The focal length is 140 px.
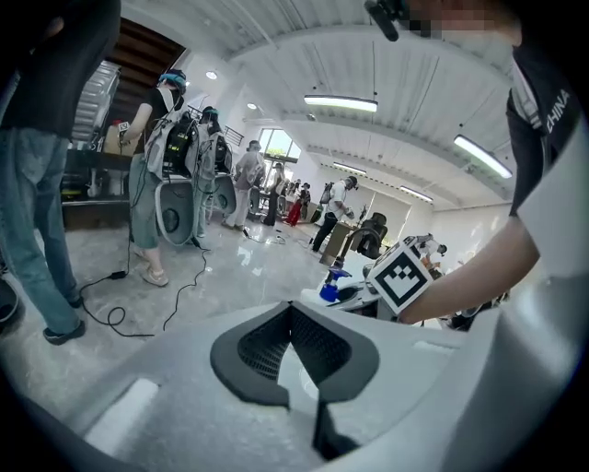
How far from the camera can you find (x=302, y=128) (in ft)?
11.36

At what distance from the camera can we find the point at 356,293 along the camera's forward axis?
0.679ft

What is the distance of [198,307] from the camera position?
2.555 feet

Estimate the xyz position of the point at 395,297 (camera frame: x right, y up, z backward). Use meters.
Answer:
(0.126, -0.079, -0.141)

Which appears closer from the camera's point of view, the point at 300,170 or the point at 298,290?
the point at 298,290

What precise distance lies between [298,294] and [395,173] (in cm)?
444.9

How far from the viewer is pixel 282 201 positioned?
325.8 cm

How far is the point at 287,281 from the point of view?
1502 millimetres

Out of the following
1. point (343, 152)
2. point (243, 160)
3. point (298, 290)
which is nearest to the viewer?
point (298, 290)

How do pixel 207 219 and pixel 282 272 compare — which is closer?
pixel 282 272

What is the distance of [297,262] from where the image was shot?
2.10 metres

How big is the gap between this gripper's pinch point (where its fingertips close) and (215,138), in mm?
1613

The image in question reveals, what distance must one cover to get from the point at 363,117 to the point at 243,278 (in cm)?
342.3

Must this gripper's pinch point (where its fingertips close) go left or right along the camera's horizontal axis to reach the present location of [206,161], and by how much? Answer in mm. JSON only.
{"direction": "left", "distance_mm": 872}

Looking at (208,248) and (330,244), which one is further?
(330,244)

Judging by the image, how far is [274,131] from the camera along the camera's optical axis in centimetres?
437.9

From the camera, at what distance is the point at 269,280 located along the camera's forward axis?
1400 millimetres

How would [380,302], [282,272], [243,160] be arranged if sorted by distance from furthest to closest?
[243,160]
[282,272]
[380,302]

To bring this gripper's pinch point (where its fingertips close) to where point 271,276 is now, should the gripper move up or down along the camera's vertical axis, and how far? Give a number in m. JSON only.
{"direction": "down", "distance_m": 0.420}

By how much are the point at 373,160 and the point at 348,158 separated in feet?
2.61

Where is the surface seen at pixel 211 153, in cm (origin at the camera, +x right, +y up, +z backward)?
(-80.7, 78.9, -114.2)

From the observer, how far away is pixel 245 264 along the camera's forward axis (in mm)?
1532

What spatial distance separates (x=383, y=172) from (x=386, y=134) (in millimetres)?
1904

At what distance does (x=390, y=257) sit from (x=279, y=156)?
5.08 meters

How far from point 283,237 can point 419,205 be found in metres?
4.58

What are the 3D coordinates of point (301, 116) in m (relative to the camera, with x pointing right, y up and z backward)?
(0.191, 2.772, -2.720)

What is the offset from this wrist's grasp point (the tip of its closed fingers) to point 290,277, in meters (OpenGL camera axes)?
(-0.044, -0.470, -1.489)
